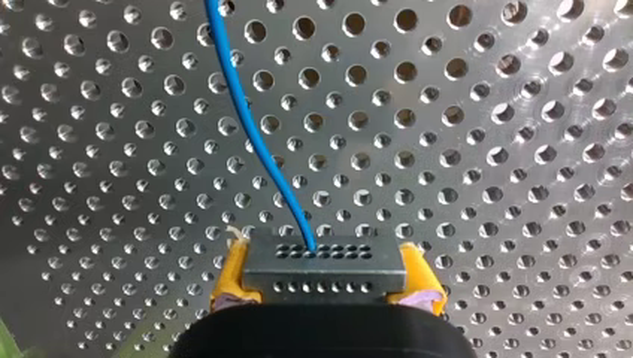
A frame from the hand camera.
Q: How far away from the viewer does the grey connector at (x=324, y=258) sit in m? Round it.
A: 0.10m.
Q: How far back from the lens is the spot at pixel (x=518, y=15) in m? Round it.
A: Maybe 0.17m.
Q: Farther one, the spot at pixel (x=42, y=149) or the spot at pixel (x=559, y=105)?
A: The spot at pixel (x=42, y=149) is deeper.
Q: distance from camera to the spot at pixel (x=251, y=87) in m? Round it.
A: Close to 0.20m.
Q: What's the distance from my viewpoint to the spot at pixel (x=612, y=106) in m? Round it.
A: Around 0.18m.
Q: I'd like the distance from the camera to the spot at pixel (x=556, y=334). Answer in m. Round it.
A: It's roughly 0.25m from the lens.
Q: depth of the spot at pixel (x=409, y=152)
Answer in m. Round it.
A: 0.21m.
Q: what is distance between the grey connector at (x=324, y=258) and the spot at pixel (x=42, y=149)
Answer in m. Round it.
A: The distance is about 0.18m.
